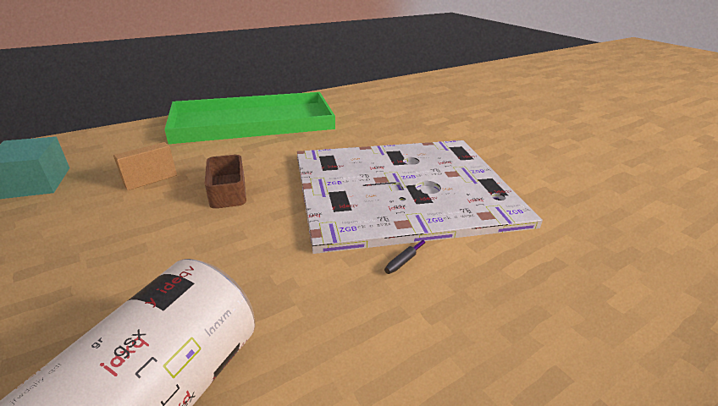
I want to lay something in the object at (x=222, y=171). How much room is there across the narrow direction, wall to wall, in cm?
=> 3.1 cm
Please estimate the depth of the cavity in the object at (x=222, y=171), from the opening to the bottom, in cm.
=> 2.3 cm
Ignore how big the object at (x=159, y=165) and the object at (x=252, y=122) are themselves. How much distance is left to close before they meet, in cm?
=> 7.6 cm
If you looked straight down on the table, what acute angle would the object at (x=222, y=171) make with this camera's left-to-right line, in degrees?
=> 75°
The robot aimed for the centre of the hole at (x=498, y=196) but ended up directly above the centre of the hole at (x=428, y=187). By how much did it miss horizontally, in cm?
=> 7.2 cm
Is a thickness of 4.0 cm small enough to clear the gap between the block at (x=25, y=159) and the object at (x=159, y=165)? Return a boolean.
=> true
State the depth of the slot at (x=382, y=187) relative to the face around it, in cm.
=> 0.4 cm
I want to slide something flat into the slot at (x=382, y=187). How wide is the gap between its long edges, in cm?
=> 1.7 cm
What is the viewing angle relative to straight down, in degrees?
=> 57°
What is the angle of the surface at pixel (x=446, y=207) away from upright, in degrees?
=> 90°
